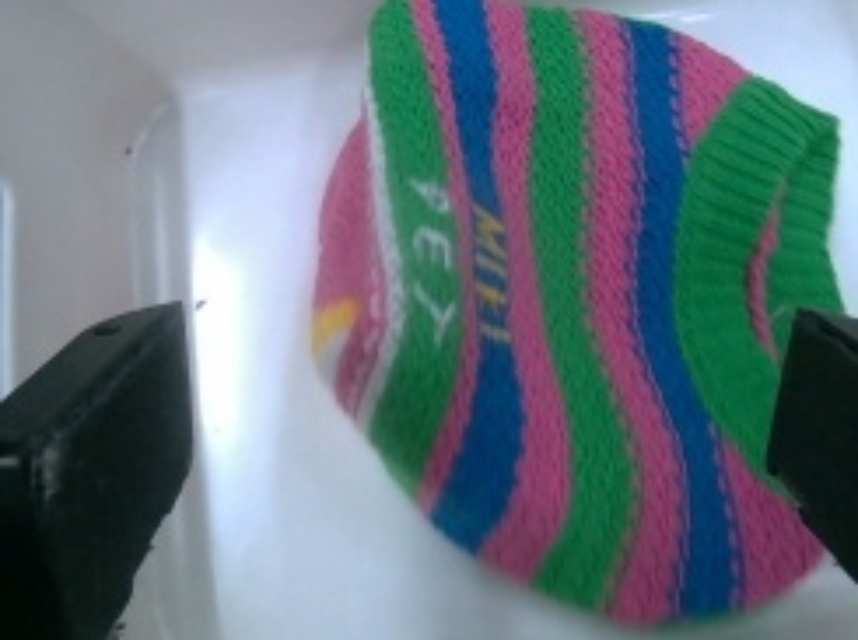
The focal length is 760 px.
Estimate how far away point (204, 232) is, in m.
0.22
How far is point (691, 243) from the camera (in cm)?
19.3
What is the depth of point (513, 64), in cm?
19.3
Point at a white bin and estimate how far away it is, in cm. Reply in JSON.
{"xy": [113, 36], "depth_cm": 21.2}
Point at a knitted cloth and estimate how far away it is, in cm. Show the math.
Location: (572, 232)
Edge pixels: (552, 593), (600, 15)
Apparent size = √((600 − 552)² + (593 − 15)²) = 580 px
Physical size ≈ 15.1 cm
Distance = focal length × physical size ÷ apparent size = 760 × 15.1 ÷ 580 = 19.8 cm
